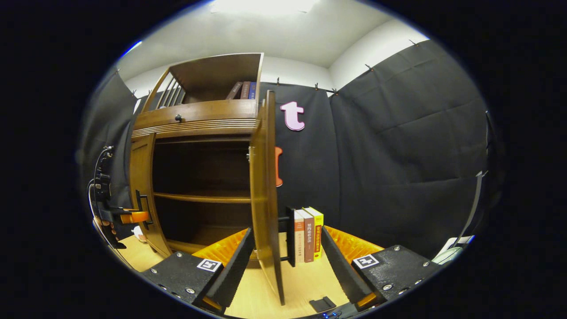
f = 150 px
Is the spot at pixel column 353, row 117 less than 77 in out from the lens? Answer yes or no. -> Yes
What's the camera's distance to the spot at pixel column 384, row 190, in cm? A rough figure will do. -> 71
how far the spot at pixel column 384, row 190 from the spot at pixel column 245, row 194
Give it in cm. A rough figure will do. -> 81
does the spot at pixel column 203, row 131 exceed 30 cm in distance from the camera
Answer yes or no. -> Yes
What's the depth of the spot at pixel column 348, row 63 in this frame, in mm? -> 1577
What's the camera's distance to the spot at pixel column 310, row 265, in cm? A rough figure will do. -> 48
